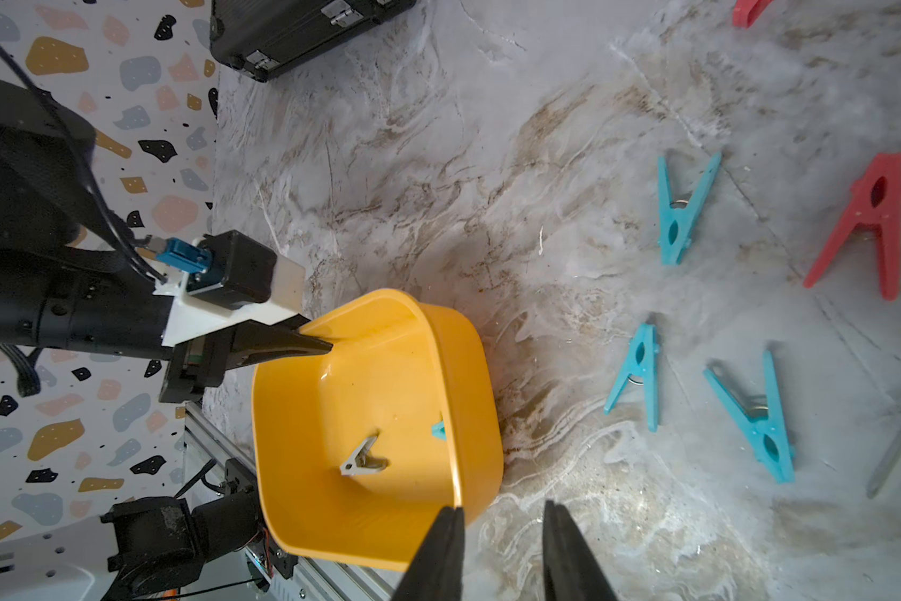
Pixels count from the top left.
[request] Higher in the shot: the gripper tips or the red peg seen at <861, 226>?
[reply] the red peg seen at <861, 226>
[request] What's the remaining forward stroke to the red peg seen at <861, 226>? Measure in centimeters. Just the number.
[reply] 9
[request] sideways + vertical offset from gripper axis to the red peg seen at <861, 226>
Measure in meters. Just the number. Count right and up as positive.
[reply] [0.15, 0.05]
